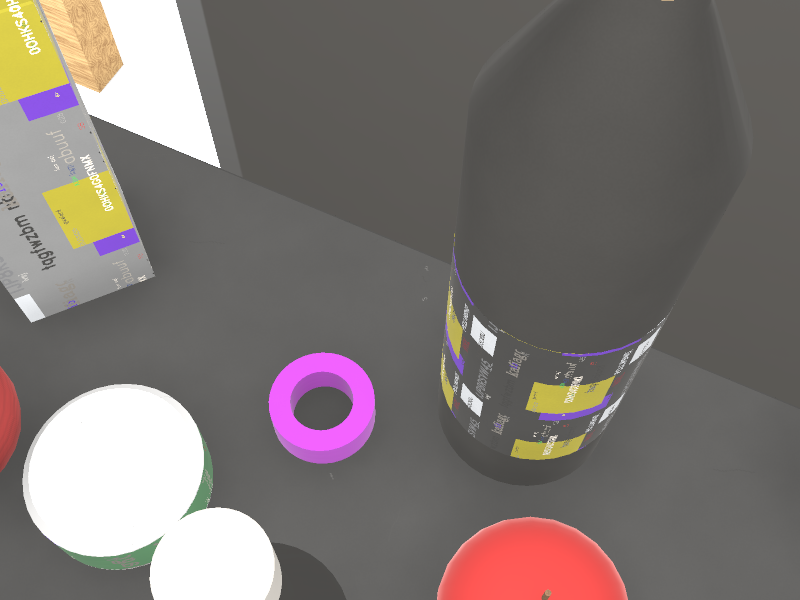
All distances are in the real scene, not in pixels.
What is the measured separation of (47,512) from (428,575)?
7.10 inches

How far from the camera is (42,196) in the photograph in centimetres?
43.9

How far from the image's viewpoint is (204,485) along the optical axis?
452 millimetres

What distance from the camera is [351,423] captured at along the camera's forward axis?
18.51 inches

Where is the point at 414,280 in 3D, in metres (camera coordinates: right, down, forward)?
(0.008, -0.011, 0.532)

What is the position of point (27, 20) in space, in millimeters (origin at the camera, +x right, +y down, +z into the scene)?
(-142, -106, 357)

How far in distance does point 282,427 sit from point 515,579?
0.483ft

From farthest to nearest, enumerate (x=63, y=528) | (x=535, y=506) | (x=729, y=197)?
1. (x=535, y=506)
2. (x=63, y=528)
3. (x=729, y=197)

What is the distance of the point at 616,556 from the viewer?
1.503 ft

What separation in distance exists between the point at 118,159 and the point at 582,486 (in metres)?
0.333

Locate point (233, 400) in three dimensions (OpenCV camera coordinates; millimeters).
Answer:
(-88, 53, 496)

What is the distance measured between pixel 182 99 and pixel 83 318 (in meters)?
0.944

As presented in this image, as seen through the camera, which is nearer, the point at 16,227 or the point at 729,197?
the point at 729,197

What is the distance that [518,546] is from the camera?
38.9 cm

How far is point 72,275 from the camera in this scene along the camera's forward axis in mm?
498

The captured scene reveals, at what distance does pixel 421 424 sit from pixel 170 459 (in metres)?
0.129

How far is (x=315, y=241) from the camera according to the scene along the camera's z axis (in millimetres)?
544

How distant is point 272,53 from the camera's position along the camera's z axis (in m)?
0.807

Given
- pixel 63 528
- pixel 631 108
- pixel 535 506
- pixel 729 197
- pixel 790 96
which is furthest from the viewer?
pixel 790 96

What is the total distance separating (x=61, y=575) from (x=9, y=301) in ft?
0.523

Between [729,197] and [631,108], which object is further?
[729,197]

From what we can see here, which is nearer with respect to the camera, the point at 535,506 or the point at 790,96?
the point at 535,506

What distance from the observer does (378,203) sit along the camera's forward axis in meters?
0.930
